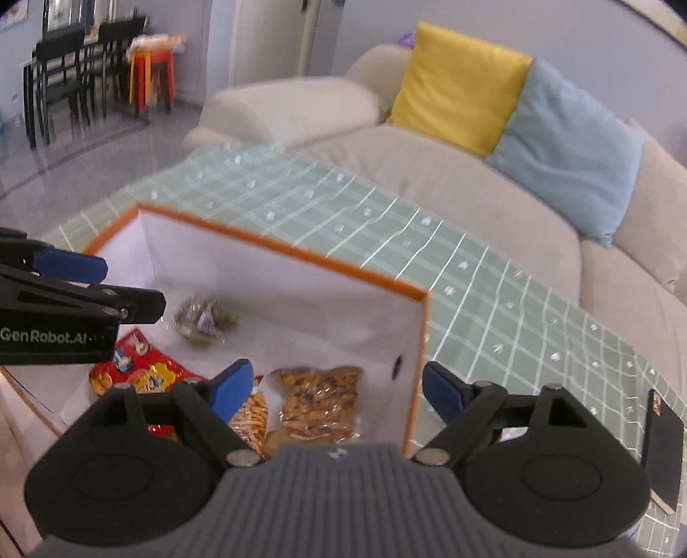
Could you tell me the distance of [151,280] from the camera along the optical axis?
336 mm

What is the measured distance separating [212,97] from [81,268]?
78.5cm

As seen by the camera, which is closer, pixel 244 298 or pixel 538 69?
pixel 244 298

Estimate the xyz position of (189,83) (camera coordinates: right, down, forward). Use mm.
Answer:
(-1097, -1499, 1803)

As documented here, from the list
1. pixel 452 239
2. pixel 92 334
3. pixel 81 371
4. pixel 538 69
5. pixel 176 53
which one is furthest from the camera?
pixel 176 53

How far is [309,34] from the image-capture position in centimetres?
212.1

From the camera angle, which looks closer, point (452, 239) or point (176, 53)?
point (452, 239)

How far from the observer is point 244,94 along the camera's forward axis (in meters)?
0.717

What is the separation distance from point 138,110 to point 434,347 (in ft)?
8.165

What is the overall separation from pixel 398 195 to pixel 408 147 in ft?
0.912

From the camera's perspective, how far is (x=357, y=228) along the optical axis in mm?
495

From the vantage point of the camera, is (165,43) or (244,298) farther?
(165,43)

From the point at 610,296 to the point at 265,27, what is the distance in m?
2.614

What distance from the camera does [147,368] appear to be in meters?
0.245

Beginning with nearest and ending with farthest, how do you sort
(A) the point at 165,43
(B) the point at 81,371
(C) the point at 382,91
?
1. (B) the point at 81,371
2. (C) the point at 382,91
3. (A) the point at 165,43

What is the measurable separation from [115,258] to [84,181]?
4.961 ft

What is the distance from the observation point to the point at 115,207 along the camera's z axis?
0.432m

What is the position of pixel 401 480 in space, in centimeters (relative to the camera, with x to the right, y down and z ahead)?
(1.0, 3.2, 4.6)

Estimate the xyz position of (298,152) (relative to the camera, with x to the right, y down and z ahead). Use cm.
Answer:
(-9.3, -30.5, 67.1)

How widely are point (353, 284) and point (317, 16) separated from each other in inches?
113.36

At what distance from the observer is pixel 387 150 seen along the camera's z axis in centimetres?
73.4

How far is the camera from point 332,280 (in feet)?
0.878

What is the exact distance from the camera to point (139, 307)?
0.139 meters
